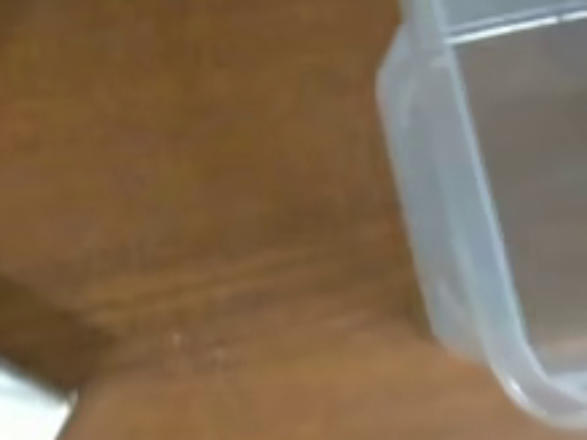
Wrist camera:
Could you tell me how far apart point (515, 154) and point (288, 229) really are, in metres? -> 0.085 metres
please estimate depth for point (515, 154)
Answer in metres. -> 0.312 metres
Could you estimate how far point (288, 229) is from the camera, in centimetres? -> 30.2 centimetres
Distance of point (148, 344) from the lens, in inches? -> 11.5 inches
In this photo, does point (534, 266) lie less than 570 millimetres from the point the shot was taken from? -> Yes
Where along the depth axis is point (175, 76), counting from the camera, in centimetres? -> 30.5 centimetres
